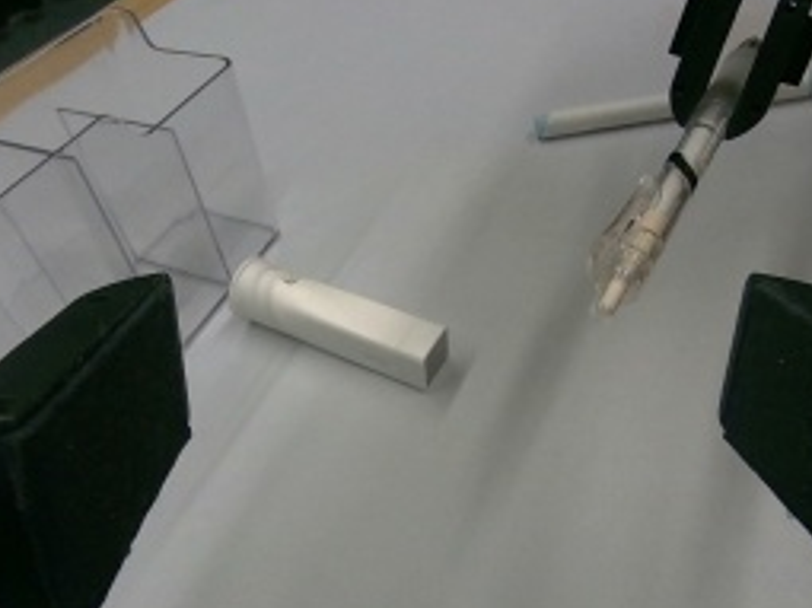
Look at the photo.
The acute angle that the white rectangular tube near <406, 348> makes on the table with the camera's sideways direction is 27 deg.
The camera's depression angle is 45 deg.
